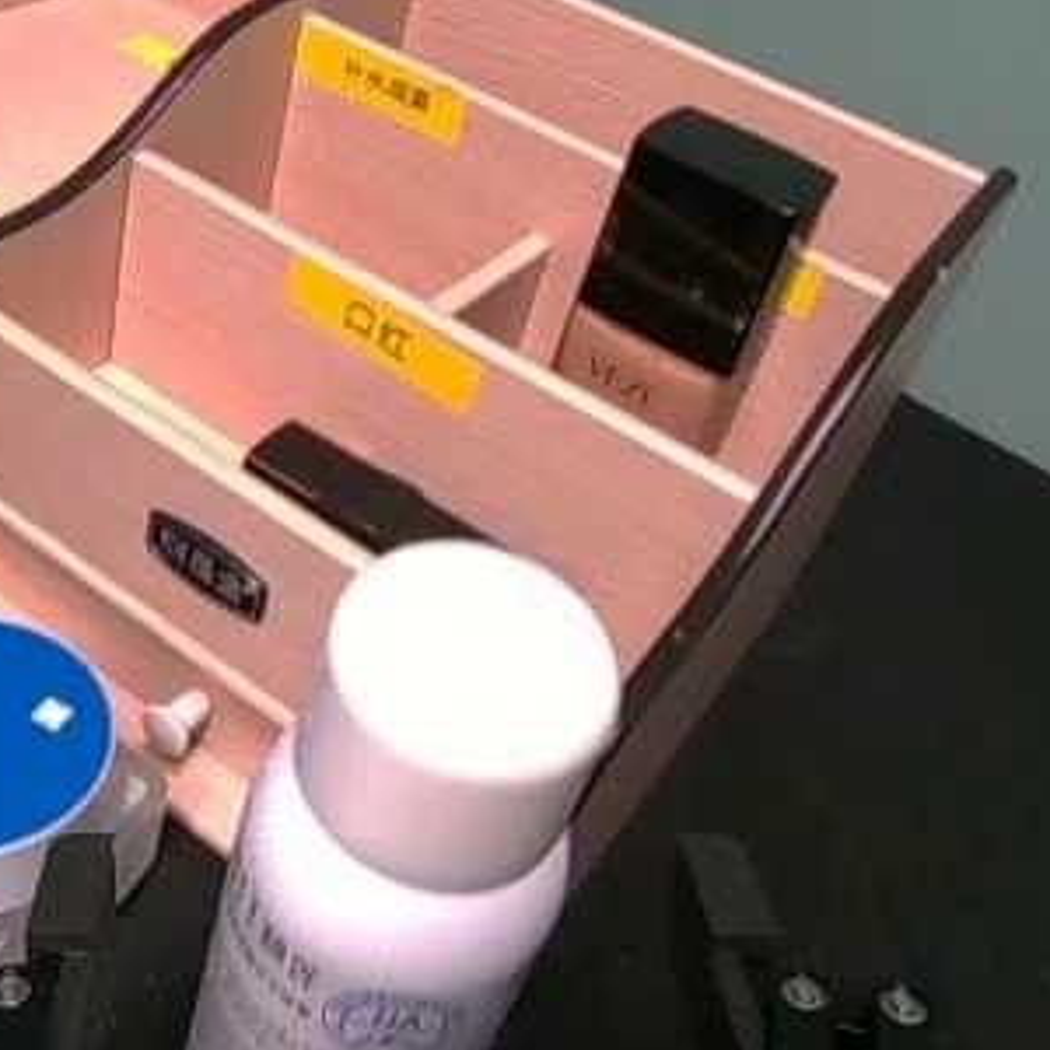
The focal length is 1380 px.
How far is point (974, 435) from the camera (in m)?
0.48
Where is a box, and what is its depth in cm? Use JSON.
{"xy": [134, 152], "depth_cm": 31.5}
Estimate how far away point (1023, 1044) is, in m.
0.30
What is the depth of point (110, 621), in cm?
30.7
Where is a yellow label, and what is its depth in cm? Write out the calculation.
Location: (376, 327)
Opposite edges: (289, 270), (477, 393)
Apparent size = √((477 − 289)² + (393 − 270)²) = 225 px
Physical size ≈ 5.0 cm
Distance from the camera = focal length × physical size ÷ apparent size = 1380 × 5.0 ÷ 225 = 30.7 cm
